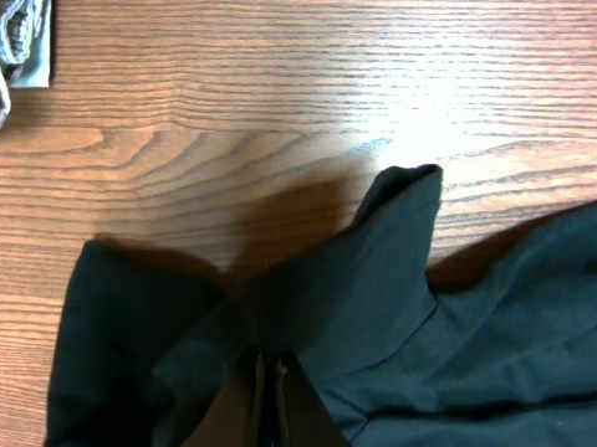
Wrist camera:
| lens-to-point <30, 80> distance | 9.5 inches |
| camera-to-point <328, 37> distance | 9.6 inches |
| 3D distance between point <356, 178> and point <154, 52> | 5.9 inches |
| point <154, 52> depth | 9.8 inches |
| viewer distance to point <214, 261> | 10.7 inches |
